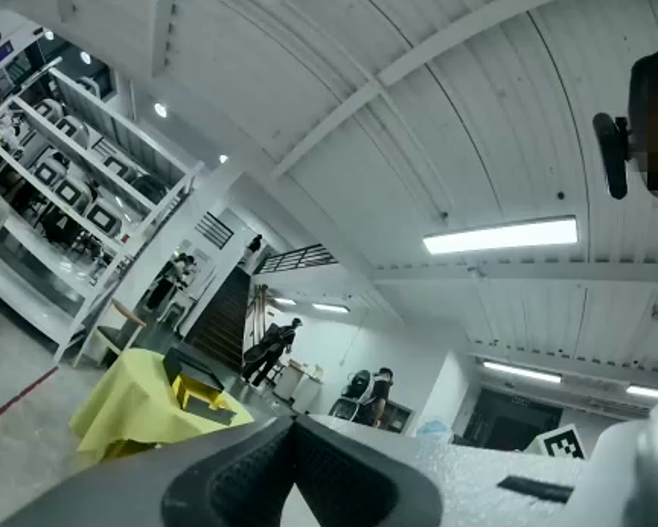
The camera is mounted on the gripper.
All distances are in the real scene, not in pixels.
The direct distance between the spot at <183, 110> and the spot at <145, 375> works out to 3.06 meters.
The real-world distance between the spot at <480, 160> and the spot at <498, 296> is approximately 1.83 meters.
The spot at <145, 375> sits 0.56 meters from the camera.
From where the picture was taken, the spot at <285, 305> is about 5.49 meters away.
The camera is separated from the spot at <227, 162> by 2.49 meters.
